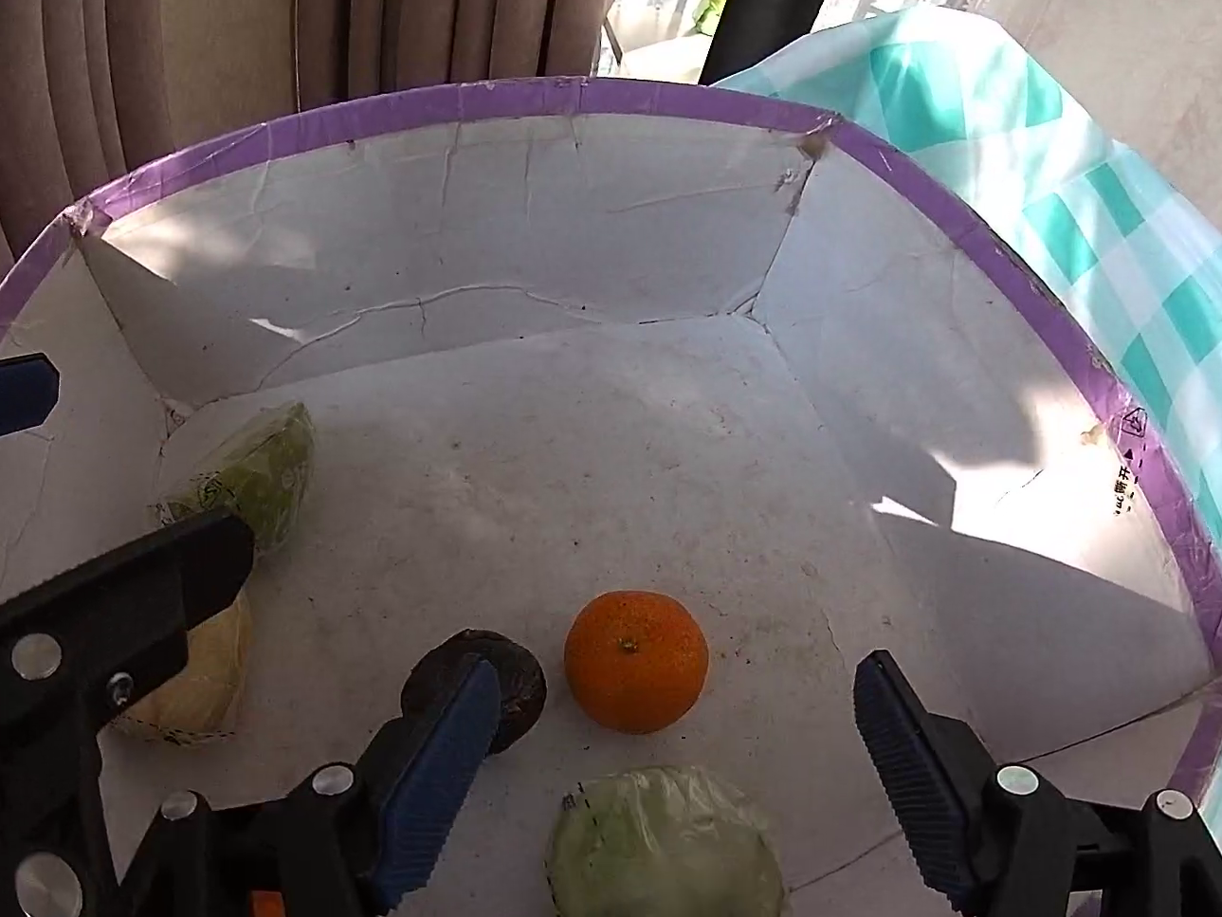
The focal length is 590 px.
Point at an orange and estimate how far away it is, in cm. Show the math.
Pixel: (636, 653)
Edge pixels: (565, 662), (708, 662)
Size in pixels = 708 − 565 = 143 px
True size ≈ 4.1 cm
Distance = focal length × true size ÷ size in pixels = 590 × 4.1 ÷ 143 = 16.9 cm
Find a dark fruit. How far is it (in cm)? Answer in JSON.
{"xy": [515, 691], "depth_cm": 14.7}
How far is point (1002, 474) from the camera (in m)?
0.18
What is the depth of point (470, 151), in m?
0.17
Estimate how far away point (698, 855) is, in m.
0.12
